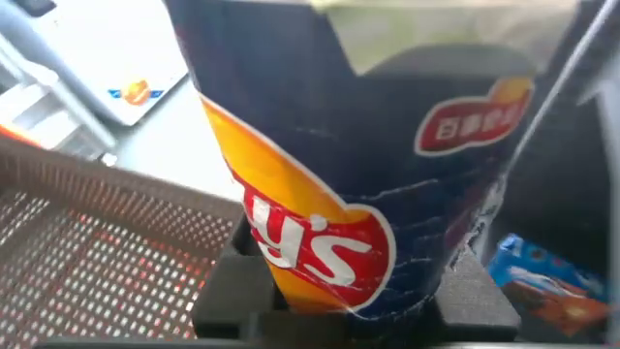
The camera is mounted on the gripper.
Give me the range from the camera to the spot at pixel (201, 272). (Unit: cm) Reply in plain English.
Seen from the camera, the spot at pixel (201, 272) lies at a depth of 31.5 cm.
